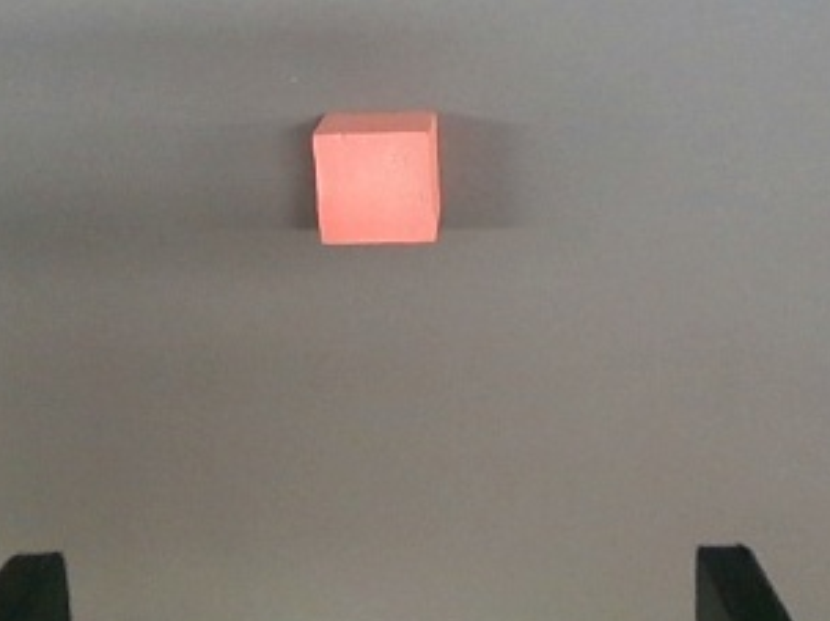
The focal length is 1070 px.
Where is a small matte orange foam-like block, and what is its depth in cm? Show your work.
Position in the image: (377, 185)
Edges: (317, 177), (438, 177)
Span in pixels = 438 - 317 = 121 px
Real span ~ 6.3 cm
Depth = focal length * real span / span in pixels = 1070 * 6.3 / 121 = 55.7 cm
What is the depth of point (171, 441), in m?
0.66
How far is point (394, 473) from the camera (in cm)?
66.5
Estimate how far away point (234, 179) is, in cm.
61.6
